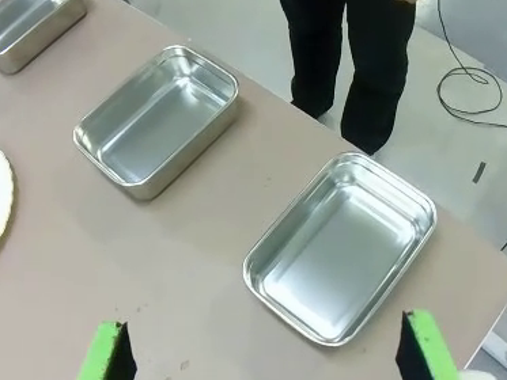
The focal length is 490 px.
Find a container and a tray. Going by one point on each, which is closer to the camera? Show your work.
Container: at (59, 11), depth ≈ 67.3 cm
Tray: at (330, 259), depth ≈ 51.3 cm
Comparison: 51.3 < 67.3
Closer: tray
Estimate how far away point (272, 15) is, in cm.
188.9
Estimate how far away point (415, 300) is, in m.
0.480
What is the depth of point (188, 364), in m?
0.477
